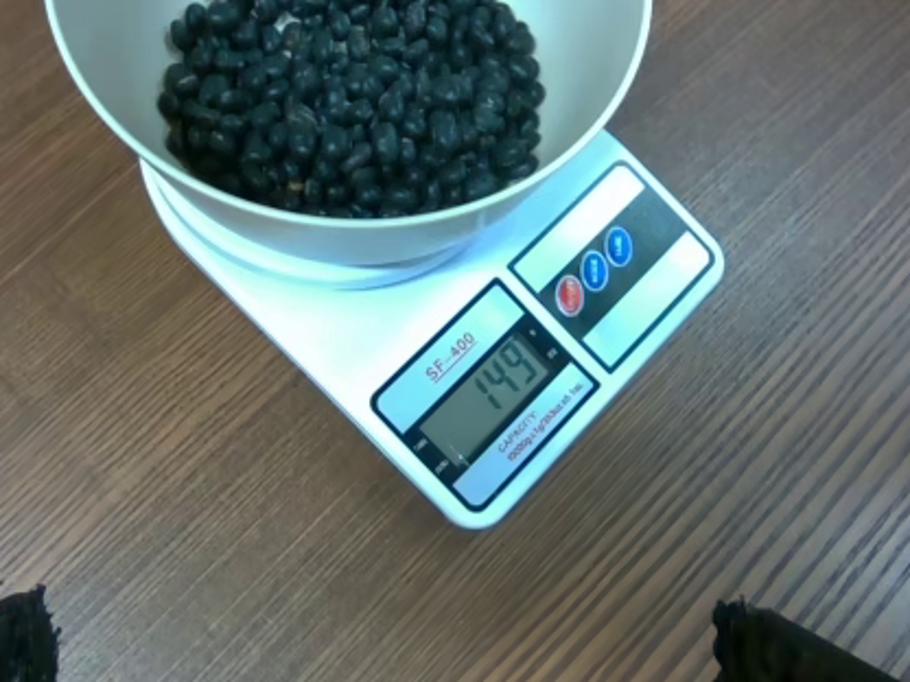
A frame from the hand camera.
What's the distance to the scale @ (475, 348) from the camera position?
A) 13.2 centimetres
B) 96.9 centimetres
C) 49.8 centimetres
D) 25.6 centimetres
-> D) 25.6 centimetres
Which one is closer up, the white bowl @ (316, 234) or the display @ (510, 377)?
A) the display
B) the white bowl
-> B) the white bowl
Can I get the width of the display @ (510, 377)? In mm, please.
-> 21 millimetres
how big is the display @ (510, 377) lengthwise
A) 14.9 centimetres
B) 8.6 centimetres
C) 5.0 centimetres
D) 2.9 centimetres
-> C) 5.0 centimetres
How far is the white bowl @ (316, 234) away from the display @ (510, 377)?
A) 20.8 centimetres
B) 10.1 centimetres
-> B) 10.1 centimetres
